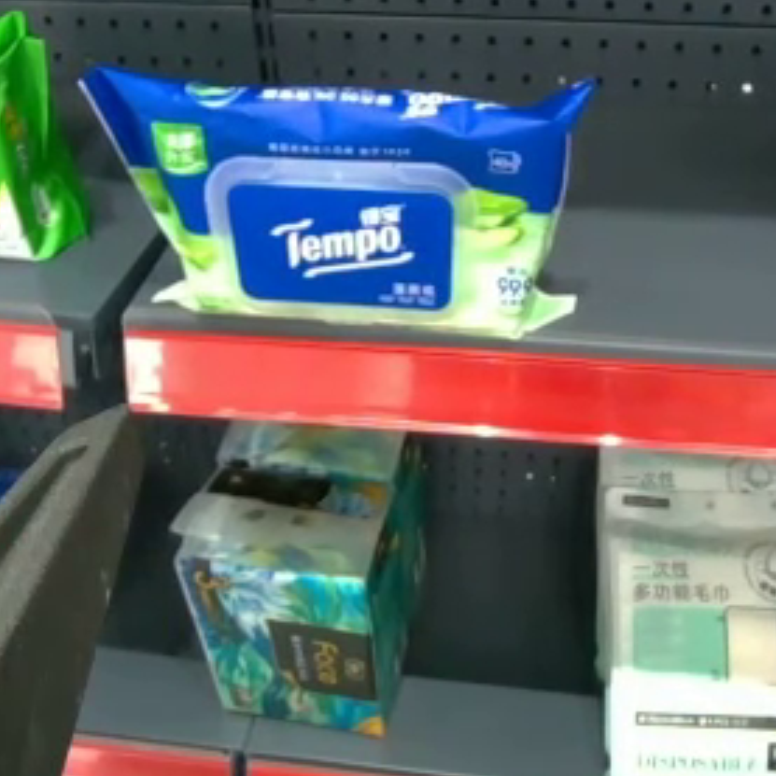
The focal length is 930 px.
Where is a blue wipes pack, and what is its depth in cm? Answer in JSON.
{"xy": [354, 203], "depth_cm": 37.9}
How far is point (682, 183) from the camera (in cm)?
54.2
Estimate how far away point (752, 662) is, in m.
0.679
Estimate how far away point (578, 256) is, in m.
0.480
